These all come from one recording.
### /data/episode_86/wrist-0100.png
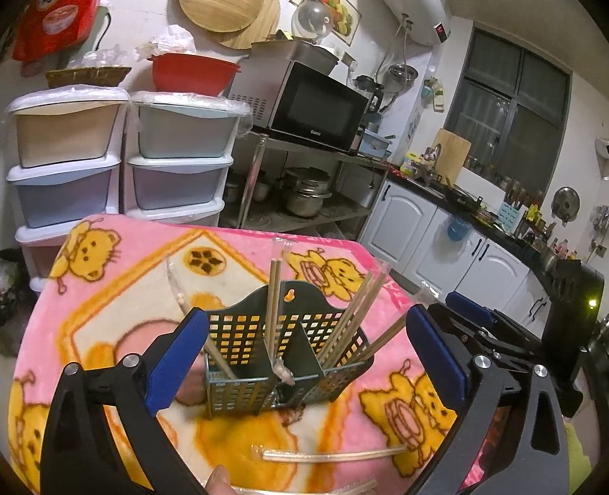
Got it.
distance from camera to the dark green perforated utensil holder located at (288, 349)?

It's 28.1 centimetres away.

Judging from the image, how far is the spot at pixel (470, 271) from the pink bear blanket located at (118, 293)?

Roughly 179.4 centimetres.

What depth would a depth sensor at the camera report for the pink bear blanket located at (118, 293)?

The camera is 30.8 centimetres from the pink bear blanket located at (118, 293).

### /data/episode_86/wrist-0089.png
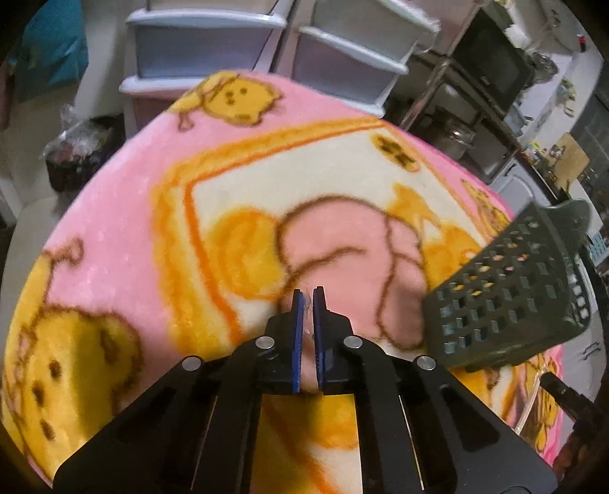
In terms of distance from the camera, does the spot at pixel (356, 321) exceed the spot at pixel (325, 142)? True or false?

false

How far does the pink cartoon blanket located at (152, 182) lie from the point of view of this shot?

That's 15.5 centimetres.

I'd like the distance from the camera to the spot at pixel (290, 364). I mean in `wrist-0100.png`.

Close to 27.5 centimetres.

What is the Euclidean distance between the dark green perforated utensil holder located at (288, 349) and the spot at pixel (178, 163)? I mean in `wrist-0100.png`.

Straight line: 54.5 centimetres.

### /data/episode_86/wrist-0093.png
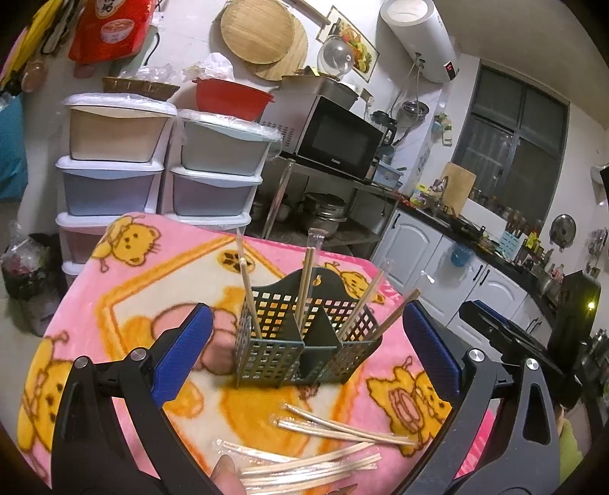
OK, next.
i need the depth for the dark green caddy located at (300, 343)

Close to 24.0 centimetres.

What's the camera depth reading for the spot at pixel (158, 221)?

Looks like 52.1 centimetres.

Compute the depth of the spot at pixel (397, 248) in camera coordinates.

The depth is 172.6 centimetres.

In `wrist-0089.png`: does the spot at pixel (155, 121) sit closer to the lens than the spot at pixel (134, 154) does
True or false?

false

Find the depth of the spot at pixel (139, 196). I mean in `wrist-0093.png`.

Somewhere near 56.8 centimetres.

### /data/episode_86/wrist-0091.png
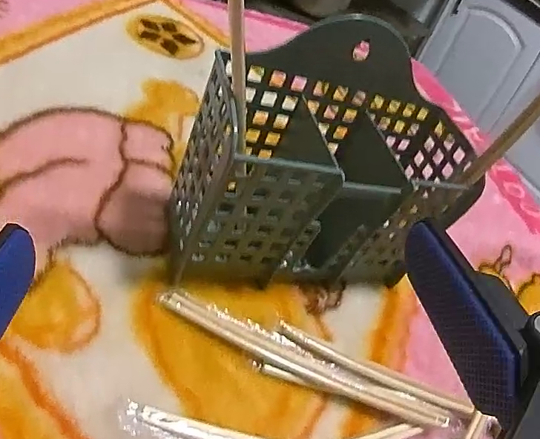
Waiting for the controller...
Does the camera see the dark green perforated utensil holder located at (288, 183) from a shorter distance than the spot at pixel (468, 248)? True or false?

true

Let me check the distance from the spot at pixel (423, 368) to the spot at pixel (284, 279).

Straight line: 12.1 centimetres.

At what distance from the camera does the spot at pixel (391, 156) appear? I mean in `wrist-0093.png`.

The spot at pixel (391, 156) sits about 157.8 centimetres away.

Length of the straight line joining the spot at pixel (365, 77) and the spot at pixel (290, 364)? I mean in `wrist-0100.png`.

Close to 128.9 centimetres.

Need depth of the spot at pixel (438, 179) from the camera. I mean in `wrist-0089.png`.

The camera is 33.7 centimetres from the spot at pixel (438, 179).

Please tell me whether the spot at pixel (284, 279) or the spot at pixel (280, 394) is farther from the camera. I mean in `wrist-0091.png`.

The spot at pixel (284, 279), by depth.

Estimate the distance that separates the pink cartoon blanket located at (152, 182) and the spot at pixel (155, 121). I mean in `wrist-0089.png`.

Just about 11.2 centimetres.

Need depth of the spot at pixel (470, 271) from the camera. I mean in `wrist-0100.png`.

I'd estimate 137.9 centimetres.

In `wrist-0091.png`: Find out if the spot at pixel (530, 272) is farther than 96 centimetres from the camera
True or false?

false

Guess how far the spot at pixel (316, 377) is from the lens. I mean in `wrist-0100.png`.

22.0 centimetres.

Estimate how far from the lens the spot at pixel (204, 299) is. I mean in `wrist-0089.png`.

Estimated at 12.3 centimetres.

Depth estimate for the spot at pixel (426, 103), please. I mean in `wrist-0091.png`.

Roughly 30.4 centimetres.

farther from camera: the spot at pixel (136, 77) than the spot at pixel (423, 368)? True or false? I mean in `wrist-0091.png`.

true

